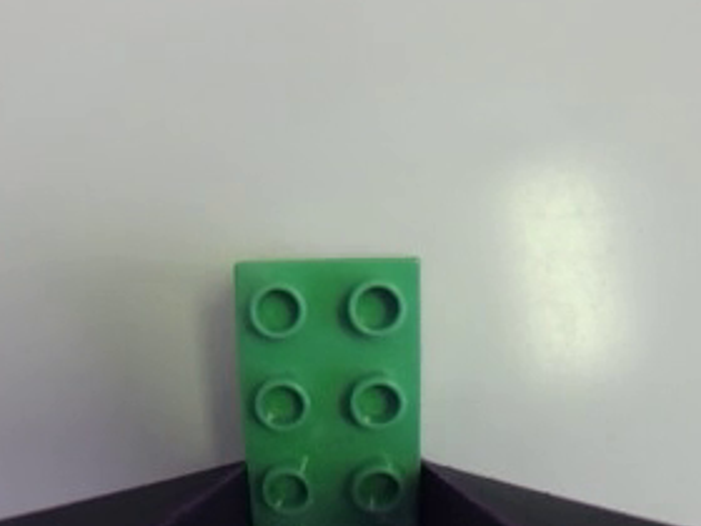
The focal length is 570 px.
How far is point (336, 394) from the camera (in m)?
0.10
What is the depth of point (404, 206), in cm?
12.4
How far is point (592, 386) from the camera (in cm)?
12.3
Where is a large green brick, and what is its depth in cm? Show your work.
Position in the image: (326, 404)
Edges: (244, 424), (420, 419)
Span in pixels = sqrt((420 - 244)^2 + (424 - 419)^2) = 176 px
Real span ≈ 3.2 cm
Distance = focal length * real span / span in pixels = 570 * 3.2 / 176 = 10.4 cm
